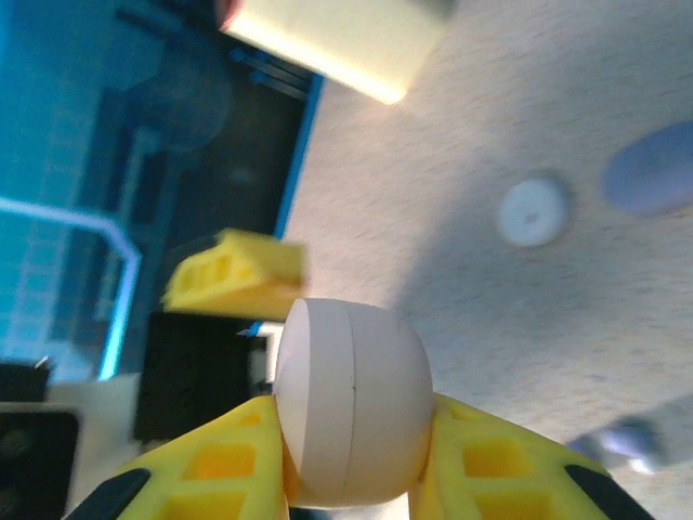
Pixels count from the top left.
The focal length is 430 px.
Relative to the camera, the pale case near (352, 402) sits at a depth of 3 inches.
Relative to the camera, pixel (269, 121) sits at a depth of 28 inches.
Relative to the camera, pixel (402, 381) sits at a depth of 3 inches.
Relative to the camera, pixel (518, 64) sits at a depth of 14 inches.
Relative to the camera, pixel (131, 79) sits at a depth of 24 inches.
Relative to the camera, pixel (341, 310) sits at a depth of 3 inches.
